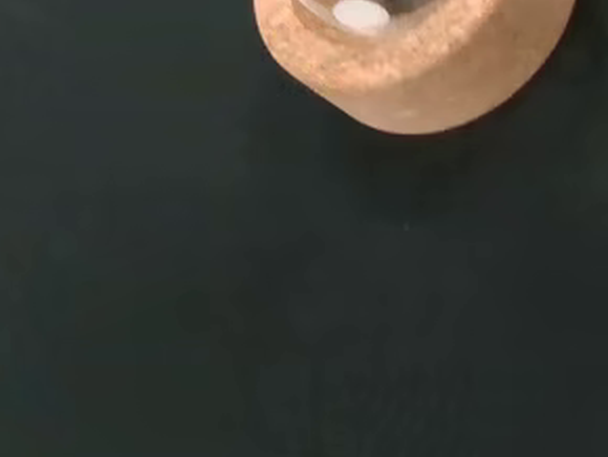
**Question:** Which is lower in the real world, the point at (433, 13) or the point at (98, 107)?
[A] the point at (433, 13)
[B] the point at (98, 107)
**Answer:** B

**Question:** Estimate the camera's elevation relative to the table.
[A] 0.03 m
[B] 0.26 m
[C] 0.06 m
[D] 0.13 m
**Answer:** B

